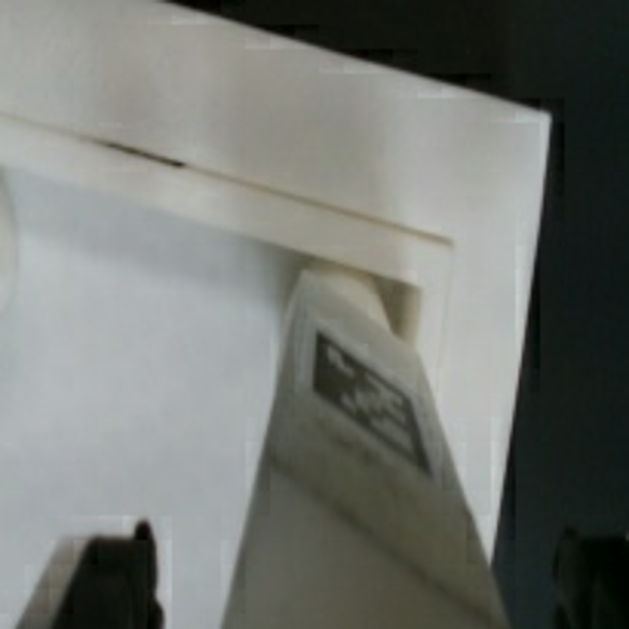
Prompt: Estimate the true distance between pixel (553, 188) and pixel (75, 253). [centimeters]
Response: 14

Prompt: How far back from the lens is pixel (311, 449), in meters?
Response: 0.07

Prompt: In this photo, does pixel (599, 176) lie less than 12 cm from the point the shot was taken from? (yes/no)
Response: no

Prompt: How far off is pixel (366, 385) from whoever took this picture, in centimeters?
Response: 9

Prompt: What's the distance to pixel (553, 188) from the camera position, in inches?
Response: 6

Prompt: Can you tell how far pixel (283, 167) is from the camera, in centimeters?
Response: 12

